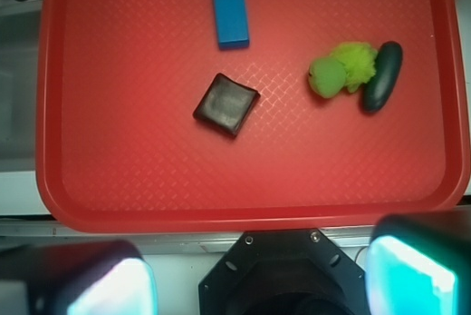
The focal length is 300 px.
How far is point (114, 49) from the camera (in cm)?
28.6
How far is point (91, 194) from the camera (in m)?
0.278
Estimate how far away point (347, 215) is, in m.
0.271
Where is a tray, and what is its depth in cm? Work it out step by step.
Pixel: (130, 57)
Edges: (38, 81), (463, 81)
Apparent size = 463 − 38 = 425 px
True size ≈ 40.9 cm
Distance from the camera = focal length × true size / apparent size = 300 × 40.9 / 425 = 28.9 cm
